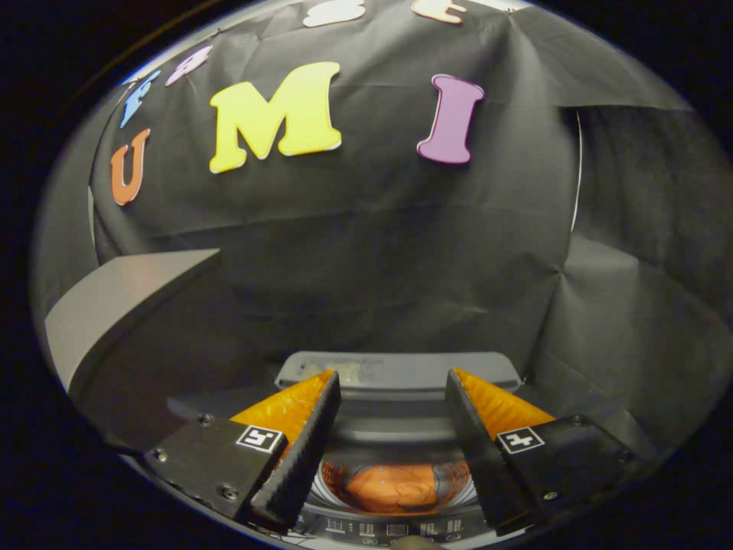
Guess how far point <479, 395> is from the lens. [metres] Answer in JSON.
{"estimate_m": 0.102}
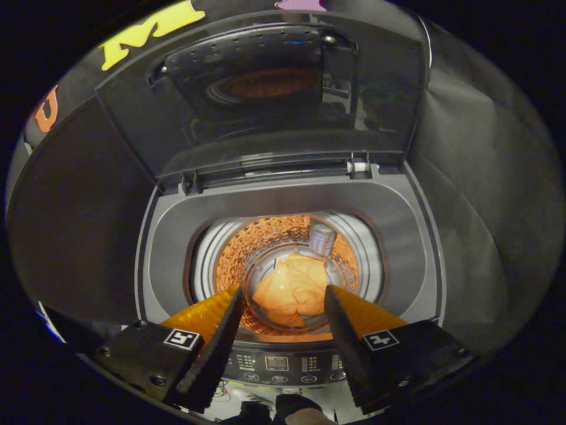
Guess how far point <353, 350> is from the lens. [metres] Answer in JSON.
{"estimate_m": 0.060}
